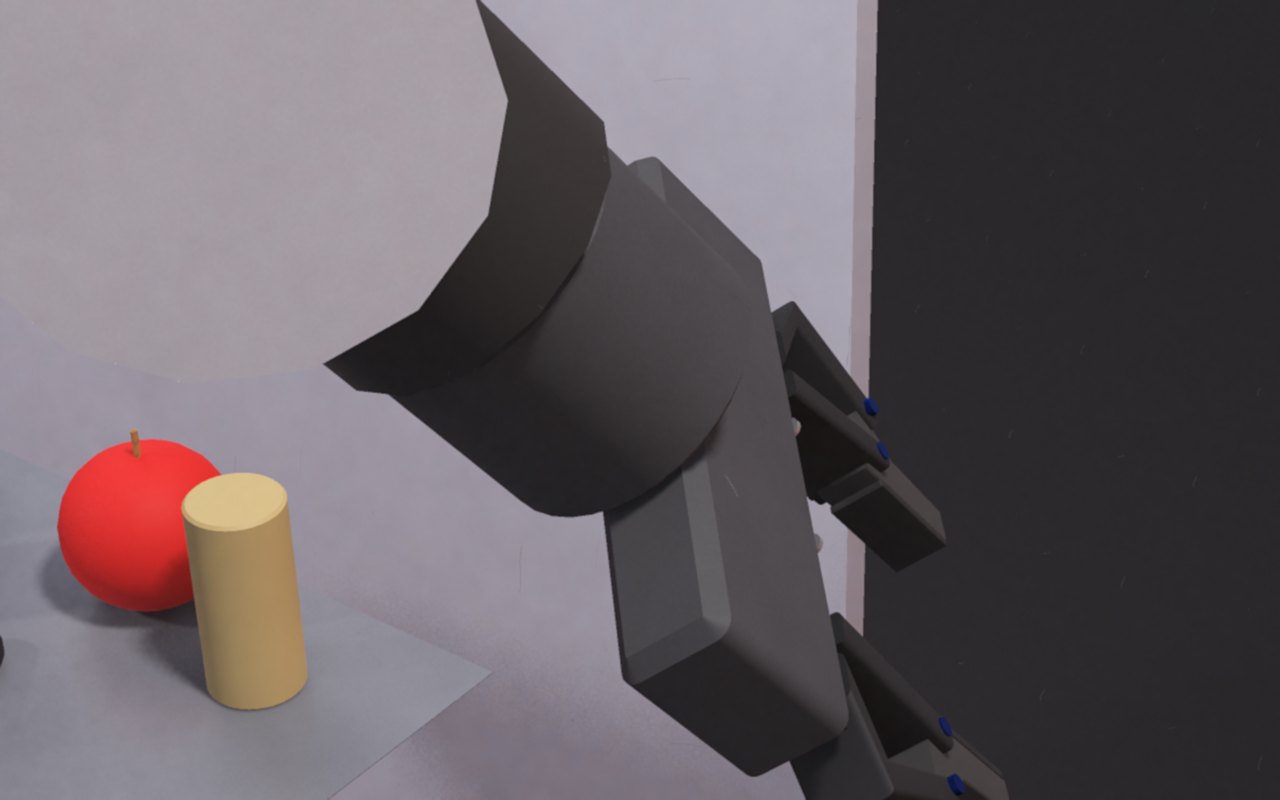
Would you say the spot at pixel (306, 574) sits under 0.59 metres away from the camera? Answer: no
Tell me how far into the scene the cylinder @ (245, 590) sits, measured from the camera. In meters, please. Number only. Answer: 0.80
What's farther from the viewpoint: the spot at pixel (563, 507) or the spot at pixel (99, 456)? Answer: spot at pixel (99, 456)
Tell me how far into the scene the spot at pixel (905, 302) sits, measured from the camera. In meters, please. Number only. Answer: 2.84
